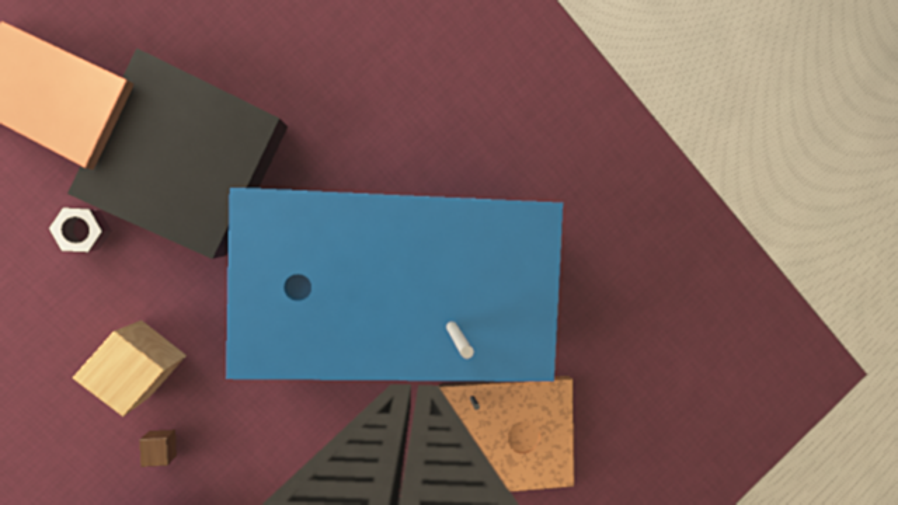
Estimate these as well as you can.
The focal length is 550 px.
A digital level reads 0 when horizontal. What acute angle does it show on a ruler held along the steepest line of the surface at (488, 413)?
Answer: approx. 0°
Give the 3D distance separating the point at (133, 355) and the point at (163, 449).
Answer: approx. 7 cm
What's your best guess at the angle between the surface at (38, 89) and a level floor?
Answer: approx. 19°
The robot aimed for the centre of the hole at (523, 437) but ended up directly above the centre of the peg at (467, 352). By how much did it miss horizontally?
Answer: approx. 11 cm
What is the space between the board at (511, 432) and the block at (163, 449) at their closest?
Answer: approx. 17 cm
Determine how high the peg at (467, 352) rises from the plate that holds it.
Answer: approx. 6 cm
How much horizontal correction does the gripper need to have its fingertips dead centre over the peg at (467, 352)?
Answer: approx. 3 cm
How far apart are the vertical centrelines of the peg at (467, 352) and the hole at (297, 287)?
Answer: approx. 9 cm
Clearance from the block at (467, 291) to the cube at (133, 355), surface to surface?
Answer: approx. 5 cm
